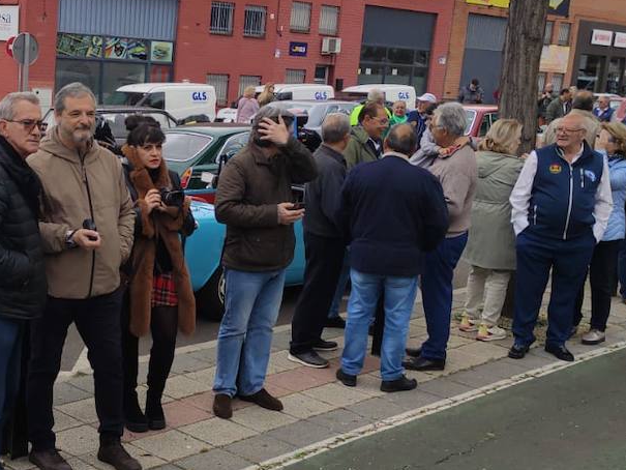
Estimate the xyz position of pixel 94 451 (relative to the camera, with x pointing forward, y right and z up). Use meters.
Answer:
(5.44, -1.22, -1.22)

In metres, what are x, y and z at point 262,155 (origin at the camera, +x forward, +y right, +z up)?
(6.06, -0.31, 0.48)

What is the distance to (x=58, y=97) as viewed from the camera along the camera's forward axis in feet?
15.4

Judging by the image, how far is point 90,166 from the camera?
479 cm

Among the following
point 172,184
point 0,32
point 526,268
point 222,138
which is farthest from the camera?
point 0,32

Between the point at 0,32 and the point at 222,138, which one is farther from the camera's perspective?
the point at 0,32

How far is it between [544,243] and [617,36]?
1875 inches

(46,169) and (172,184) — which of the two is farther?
(172,184)

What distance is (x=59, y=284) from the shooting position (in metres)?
4.69

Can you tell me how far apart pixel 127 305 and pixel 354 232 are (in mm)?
1981

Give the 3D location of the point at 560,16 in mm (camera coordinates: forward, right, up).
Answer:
(48768, 11324, 10176)

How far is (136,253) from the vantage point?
5.30 metres

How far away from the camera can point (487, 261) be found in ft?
27.8

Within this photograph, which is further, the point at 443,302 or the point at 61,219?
the point at 443,302

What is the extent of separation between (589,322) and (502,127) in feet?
6.59

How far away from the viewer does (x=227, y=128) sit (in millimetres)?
11141

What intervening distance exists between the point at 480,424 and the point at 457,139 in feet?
7.67

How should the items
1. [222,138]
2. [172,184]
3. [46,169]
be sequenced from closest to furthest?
[46,169], [172,184], [222,138]

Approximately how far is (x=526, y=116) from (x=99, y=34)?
79.0 ft

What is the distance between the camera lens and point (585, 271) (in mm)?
8019

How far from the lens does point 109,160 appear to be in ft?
16.0

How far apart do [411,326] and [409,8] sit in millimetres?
34597

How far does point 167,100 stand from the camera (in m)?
23.8
